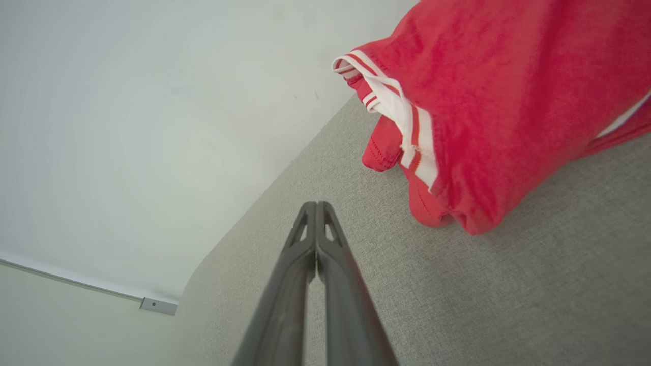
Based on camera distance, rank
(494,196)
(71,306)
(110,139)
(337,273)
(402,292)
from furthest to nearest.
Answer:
(71,306) > (110,139) > (402,292) > (494,196) > (337,273)

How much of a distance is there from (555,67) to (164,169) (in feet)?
2.099

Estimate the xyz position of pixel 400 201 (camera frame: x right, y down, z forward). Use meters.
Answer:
(0.062, 0.016, 0.206)

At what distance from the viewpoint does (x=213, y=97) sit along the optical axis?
1.572ft

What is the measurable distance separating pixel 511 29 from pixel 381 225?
0.151 metres

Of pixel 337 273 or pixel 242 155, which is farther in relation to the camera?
pixel 242 155

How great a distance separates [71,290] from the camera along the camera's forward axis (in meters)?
0.659

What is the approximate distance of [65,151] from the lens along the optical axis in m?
0.464

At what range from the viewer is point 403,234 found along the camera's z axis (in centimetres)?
19.0

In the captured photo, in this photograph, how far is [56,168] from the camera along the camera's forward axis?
1.569ft

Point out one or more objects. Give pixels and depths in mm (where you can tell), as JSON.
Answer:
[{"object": "baseboard", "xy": [157, 306]}, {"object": "red garment", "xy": [483, 96], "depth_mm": 112}]

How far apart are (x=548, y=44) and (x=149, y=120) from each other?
573 mm

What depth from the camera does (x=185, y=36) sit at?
1.333 feet

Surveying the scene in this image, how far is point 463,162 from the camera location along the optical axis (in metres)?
0.106

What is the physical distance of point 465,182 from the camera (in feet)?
0.327

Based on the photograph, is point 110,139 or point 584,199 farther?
point 110,139

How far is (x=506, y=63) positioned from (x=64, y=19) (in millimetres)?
580

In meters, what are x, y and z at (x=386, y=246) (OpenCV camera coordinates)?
(0.048, 0.051, 0.197)
